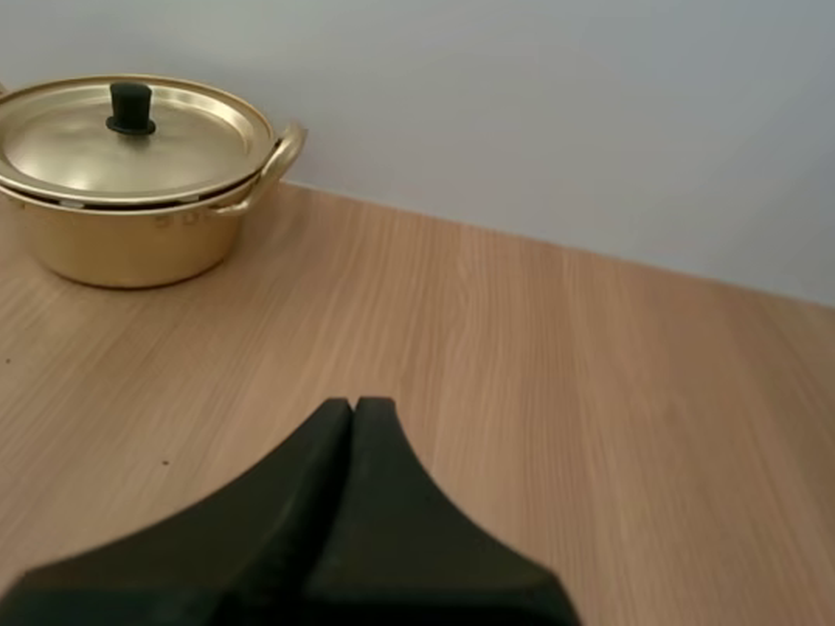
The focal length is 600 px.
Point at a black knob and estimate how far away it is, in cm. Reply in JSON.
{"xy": [131, 97], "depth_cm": 34.9}
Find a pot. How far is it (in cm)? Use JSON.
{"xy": [131, 176], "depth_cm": 31.8}
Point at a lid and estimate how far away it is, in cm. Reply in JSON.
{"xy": [123, 140], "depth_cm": 34.5}
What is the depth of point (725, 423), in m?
0.351
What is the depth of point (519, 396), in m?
0.336
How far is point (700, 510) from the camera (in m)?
0.298
